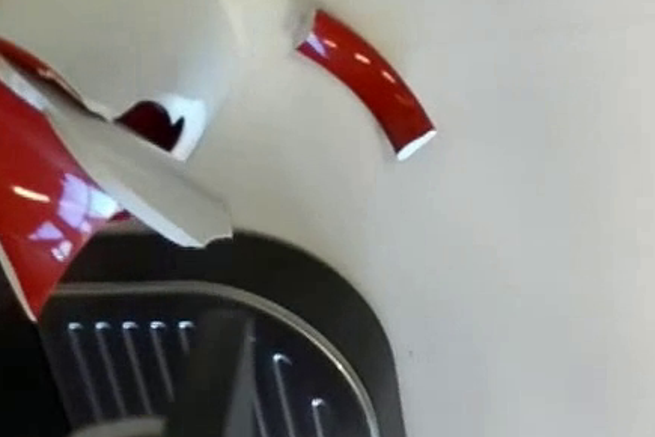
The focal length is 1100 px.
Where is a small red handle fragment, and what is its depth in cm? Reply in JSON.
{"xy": [368, 82], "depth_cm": 35.7}
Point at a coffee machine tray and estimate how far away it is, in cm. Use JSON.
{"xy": [329, 416], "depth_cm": 38.6}
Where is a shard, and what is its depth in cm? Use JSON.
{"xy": [39, 195], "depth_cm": 30.7}
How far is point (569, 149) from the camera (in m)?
0.36
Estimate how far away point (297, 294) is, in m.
0.38
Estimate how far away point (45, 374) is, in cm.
41.3
